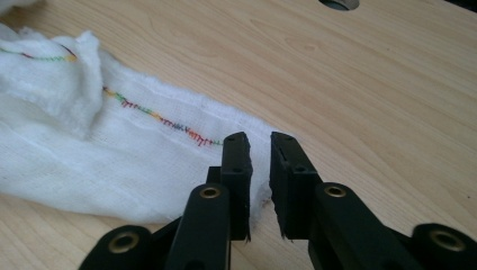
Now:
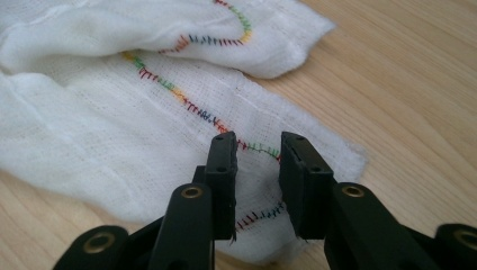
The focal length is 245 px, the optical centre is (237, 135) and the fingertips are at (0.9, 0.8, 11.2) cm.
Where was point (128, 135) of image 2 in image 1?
[126, 157]
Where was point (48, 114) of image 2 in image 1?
[61, 153]
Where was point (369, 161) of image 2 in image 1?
[322, 173]
